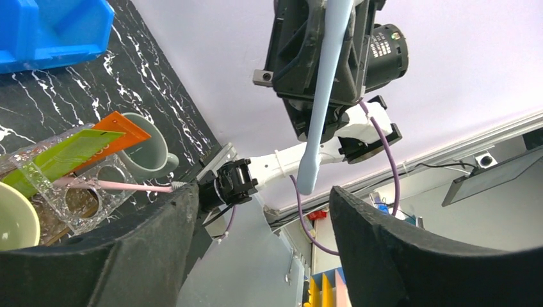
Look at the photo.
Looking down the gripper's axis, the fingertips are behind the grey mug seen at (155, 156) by 7.4 in.
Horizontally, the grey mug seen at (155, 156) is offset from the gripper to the left.
